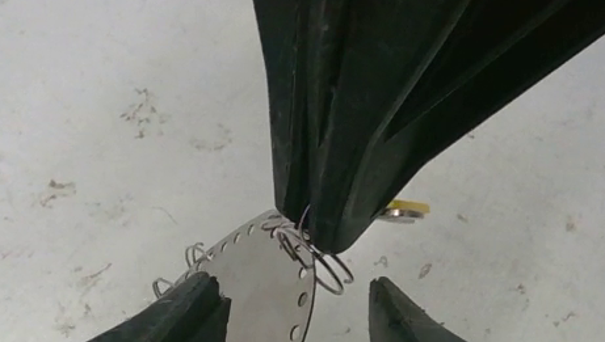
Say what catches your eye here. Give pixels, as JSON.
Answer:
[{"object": "keyring", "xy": [264, 282]}, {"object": "yellow-headed key", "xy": [404, 210]}]

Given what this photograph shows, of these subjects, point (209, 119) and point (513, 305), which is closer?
point (513, 305)

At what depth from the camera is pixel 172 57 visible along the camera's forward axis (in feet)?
1.244

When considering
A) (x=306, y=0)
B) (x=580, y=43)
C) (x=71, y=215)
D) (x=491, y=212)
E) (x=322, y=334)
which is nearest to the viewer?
(x=306, y=0)

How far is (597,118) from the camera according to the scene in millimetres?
381

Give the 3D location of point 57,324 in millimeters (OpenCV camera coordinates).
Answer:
(-122, 76, 277)

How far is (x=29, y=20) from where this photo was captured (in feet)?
1.271

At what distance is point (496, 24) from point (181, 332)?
79 mm

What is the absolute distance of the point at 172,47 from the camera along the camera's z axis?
15.12 inches

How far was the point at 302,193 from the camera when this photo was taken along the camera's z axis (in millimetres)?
121

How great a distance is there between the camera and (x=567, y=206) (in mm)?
340

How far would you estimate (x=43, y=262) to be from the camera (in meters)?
0.294

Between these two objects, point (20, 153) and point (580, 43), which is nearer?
point (580, 43)

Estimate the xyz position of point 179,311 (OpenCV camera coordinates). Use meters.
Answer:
(-0.024, 0.028, 0.110)

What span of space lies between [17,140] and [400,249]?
0.230m

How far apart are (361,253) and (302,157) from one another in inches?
8.15

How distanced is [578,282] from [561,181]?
6.8 cm

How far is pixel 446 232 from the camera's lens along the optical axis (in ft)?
1.060
